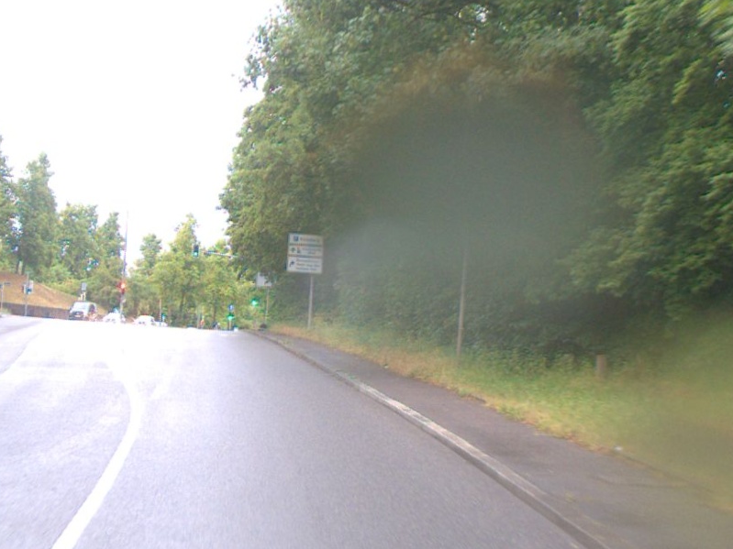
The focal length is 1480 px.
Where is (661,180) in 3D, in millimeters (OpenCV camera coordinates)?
(4371, -1331, 22126)

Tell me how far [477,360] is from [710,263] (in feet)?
21.3

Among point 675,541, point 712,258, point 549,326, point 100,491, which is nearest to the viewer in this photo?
point 675,541

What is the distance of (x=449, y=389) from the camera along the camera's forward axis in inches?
932

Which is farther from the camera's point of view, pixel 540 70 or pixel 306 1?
pixel 306 1

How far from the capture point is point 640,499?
11011 mm

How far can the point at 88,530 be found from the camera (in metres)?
9.53

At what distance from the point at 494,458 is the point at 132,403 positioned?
7740mm

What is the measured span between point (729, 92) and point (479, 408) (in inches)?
293

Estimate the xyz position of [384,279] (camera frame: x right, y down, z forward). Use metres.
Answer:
(0.57, 0.17, 46.19)

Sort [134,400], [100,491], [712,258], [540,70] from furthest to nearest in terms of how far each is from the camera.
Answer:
[540,70] > [712,258] > [134,400] > [100,491]

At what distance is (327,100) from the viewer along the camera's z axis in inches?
1105

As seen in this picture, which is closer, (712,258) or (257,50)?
(712,258)

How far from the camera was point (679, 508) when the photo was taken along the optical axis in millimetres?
10430

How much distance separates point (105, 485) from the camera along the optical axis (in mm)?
11810

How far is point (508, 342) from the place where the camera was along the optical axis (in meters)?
29.2

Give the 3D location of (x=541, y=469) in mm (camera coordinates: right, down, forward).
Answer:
(1505, 1601, 12767)

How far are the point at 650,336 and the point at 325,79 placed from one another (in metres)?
7.62

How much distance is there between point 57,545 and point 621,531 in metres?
3.51

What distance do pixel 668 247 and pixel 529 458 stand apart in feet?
33.9

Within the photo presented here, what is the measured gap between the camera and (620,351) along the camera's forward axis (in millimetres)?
26266

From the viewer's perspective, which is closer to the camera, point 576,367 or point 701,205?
point 701,205

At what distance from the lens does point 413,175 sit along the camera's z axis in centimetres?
2862
